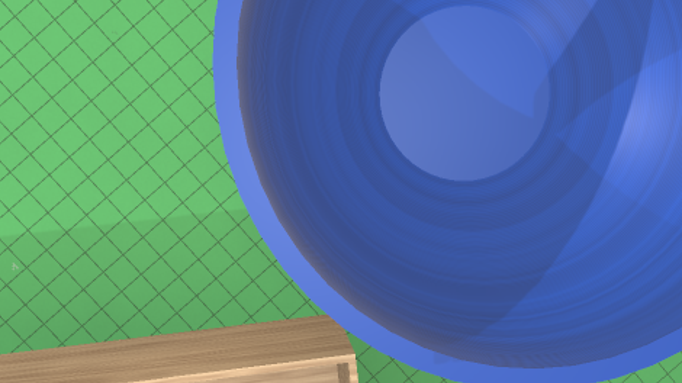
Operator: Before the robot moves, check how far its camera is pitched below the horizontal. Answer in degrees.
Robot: approximately 84 degrees
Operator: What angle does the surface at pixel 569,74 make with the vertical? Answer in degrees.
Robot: approximately 50 degrees
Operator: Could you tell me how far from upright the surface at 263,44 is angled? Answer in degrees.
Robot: approximately 21 degrees
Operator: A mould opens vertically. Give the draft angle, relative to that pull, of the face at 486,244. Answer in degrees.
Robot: approximately 44 degrees
